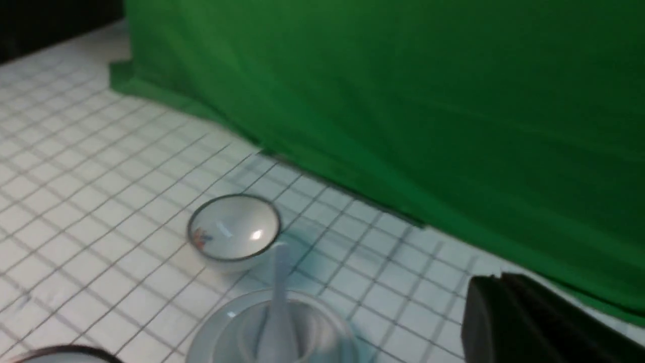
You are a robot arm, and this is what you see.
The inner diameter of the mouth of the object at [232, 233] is 101 millimeters.
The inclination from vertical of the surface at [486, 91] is 2°.
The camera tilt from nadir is 47°.
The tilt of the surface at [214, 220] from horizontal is 44°.
